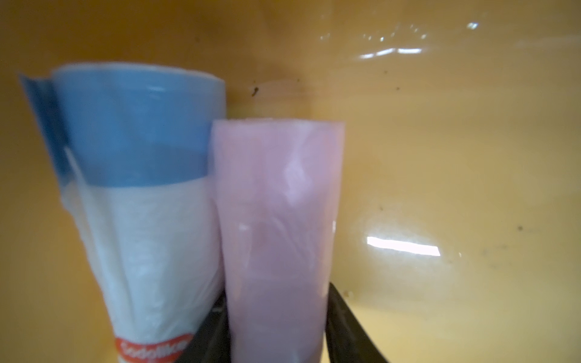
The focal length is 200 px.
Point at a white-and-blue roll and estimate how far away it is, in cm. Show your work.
Location: (135, 188)
Endpoints: (116, 63), (202, 319)
Span in pixels = sqrt((202 - 116)^2 + (319 - 63)^2) = 270 px
Physical span: about 7.6 cm
Depth = focal length * physical span / span in pixels = 200 * 7.6 / 270 = 5.6 cm
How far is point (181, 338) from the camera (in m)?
0.07
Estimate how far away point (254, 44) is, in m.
0.08
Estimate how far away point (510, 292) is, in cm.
9.1
